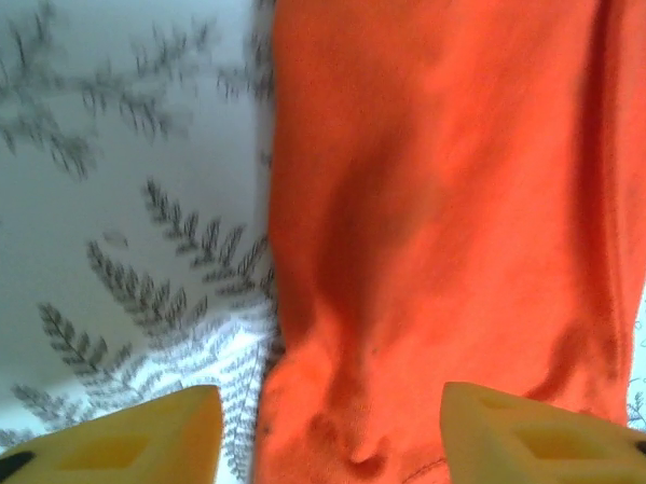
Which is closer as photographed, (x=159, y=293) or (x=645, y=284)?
(x=159, y=293)

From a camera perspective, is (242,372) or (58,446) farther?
(242,372)

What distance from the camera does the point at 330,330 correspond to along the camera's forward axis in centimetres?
12.1

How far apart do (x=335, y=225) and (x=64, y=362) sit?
0.08 metres

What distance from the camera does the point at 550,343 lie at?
15.4cm

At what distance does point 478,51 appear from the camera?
120 mm

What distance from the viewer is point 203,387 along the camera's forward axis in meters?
0.09

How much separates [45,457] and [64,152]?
62mm

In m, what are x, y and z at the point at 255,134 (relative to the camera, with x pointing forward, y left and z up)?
(0.107, 0.017, 0.027)

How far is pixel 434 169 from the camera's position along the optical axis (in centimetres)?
11.6

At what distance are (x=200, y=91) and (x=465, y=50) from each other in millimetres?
73

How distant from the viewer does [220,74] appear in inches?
3.97

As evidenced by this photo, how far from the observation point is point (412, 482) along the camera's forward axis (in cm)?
14.2

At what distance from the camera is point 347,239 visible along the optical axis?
0.12m

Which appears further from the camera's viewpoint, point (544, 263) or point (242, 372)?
point (544, 263)

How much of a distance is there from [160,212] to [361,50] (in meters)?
0.06

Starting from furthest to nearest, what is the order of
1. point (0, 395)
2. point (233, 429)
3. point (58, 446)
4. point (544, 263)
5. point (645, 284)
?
point (645, 284) > point (544, 263) > point (233, 429) > point (0, 395) > point (58, 446)

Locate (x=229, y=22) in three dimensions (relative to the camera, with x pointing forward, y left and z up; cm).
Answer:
(9.9, 2.2, 5.2)

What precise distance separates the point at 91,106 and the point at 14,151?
0.72 inches

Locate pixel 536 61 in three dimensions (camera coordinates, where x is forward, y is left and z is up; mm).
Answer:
(128, -66, 55)

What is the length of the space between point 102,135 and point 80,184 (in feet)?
0.04

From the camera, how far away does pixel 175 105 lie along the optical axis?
0.323 feet

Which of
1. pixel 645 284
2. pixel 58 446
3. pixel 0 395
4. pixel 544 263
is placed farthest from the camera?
pixel 645 284
